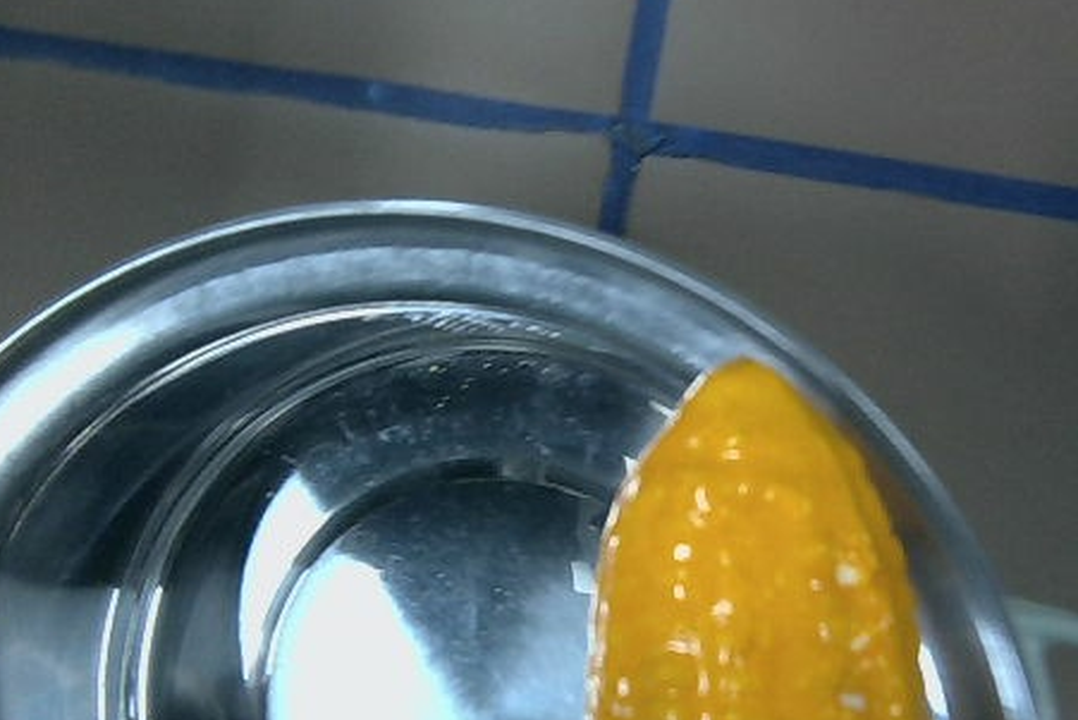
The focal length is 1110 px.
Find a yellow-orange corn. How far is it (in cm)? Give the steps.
Position in the image: (758, 699)
Endpoints: (591, 680), (919, 680)
Apparent size = 919 − 591 = 328 px
True size ≈ 3.8 cm
Depth = focal length × true size / apparent size = 1110 × 3.8 / 328 = 12.9 cm
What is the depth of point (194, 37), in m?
0.299
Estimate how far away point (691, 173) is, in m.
0.296
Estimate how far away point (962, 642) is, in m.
0.189
